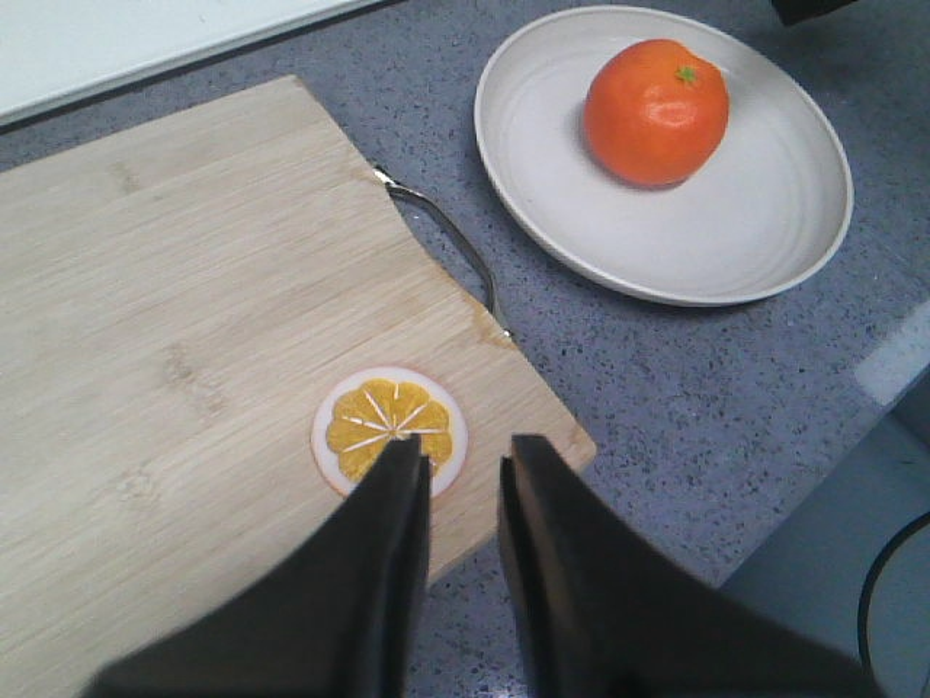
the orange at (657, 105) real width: 2.7 inches
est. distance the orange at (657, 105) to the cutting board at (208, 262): 8.5 inches
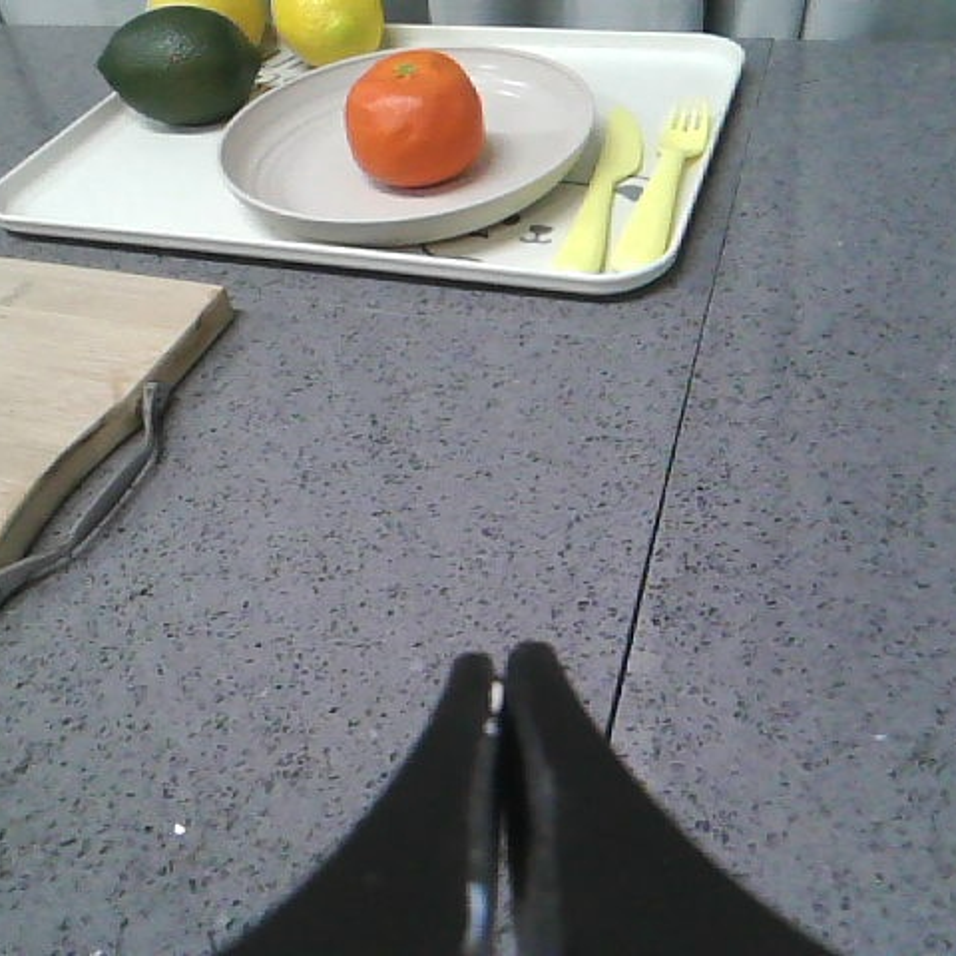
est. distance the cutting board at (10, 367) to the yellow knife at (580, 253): 10.0 inches
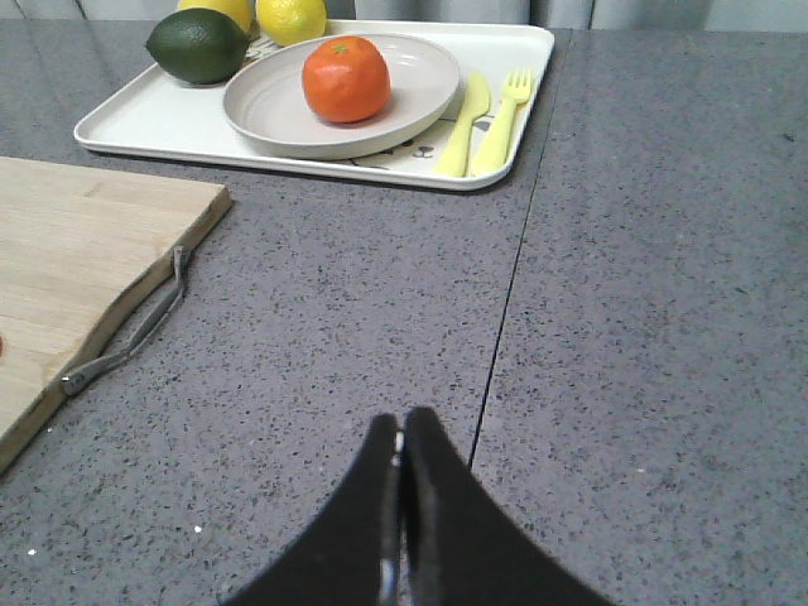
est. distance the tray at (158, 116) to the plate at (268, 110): 4.0 inches
